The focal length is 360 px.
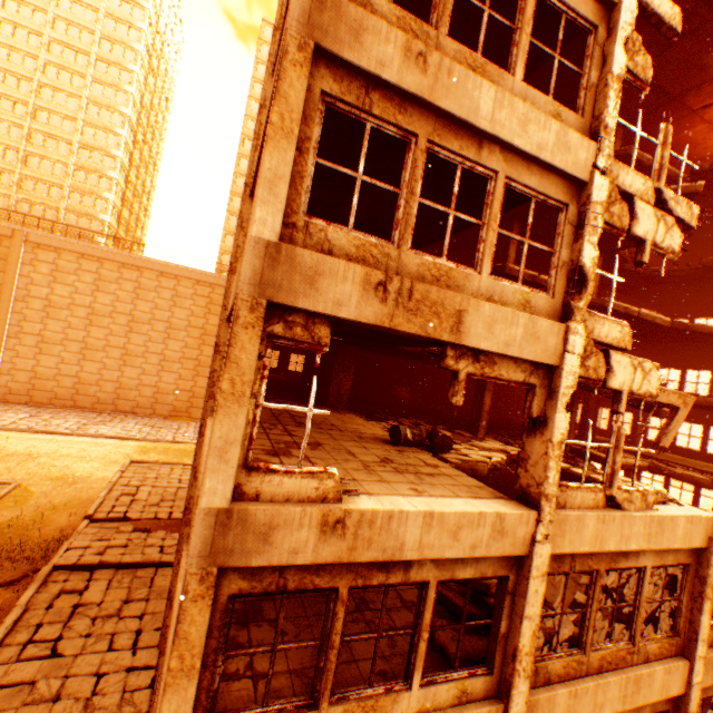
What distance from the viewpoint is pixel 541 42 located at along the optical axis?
6.95 meters

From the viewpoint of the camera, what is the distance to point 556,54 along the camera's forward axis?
567 cm

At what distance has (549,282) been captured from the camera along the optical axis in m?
5.80

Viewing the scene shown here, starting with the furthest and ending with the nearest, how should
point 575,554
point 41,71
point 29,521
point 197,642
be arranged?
point 41,71
point 29,521
point 575,554
point 197,642

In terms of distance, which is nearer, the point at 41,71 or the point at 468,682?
the point at 468,682

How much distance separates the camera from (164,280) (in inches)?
1703

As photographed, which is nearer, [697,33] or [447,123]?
[447,123]

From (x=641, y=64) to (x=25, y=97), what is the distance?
218ft

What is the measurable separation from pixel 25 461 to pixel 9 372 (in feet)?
61.4

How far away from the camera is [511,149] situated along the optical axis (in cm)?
527

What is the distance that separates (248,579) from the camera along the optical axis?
4.18 metres

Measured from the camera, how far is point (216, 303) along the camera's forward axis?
45.5m

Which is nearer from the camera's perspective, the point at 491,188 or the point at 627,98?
the point at 491,188

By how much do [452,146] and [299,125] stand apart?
7.21ft

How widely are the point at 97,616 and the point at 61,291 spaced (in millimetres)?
38632

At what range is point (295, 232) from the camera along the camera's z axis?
13.8 ft

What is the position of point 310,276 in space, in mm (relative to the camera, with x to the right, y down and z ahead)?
(-541, -932, 4172)

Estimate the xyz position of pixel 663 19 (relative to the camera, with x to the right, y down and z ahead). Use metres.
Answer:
(5.57, -6.11, 6.47)

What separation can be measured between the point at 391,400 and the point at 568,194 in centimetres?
1651

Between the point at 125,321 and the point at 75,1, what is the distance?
142ft

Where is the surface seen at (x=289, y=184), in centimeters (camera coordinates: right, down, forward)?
(-79, -201, 416)

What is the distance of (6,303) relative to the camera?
37719 mm

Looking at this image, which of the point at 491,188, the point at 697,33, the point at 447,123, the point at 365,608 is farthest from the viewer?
the point at 697,33
